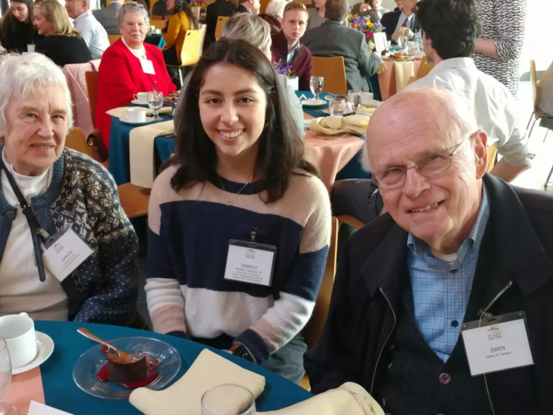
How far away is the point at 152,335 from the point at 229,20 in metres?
2.99

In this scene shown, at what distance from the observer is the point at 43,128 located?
166cm

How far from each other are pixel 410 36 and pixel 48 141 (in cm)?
713

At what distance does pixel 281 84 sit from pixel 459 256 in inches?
31.9

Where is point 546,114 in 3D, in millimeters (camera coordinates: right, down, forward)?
(2678, -924, 5583)

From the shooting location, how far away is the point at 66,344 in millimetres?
1263

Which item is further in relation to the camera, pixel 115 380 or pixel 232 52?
pixel 232 52

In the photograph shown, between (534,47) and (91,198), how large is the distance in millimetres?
12265

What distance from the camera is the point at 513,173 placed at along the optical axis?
3210 millimetres

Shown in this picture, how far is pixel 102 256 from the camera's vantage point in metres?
1.80

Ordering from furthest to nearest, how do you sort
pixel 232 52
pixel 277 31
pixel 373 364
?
1. pixel 277 31
2. pixel 232 52
3. pixel 373 364

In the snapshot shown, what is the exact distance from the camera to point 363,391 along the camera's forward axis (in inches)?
42.6

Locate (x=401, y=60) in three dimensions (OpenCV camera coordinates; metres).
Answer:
(1.44, -1.69, 6.44)

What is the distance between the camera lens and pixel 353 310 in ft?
4.76

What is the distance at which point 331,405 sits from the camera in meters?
1.02

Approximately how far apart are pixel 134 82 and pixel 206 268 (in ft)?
9.42

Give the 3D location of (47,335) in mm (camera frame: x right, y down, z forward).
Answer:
(-538, 300, 1280)

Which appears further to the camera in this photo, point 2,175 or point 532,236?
point 2,175

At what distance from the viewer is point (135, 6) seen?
14.1 feet

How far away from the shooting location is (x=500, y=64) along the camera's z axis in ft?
12.0

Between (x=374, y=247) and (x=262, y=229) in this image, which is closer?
(x=374, y=247)

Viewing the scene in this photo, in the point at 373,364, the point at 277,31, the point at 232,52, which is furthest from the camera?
the point at 277,31

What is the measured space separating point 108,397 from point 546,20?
511 inches
